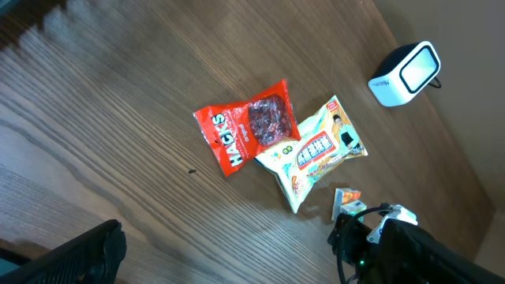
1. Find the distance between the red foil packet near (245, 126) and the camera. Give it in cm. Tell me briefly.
That's 41.0 centimeters.
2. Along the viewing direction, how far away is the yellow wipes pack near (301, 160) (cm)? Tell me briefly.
It's roughly 47.1 centimeters from the lens.
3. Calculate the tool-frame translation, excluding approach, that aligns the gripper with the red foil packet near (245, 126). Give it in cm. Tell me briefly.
Move the gripper 1.3 centimeters left and 8.5 centimeters down.
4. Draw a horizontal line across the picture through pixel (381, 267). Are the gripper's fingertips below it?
No.
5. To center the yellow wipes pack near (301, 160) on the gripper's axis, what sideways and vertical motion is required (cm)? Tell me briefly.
Shift 8.8 centimeters right and 16.5 centimeters down.
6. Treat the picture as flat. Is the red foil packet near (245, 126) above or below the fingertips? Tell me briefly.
The red foil packet near (245, 126) appears above the fingertips in the picture.
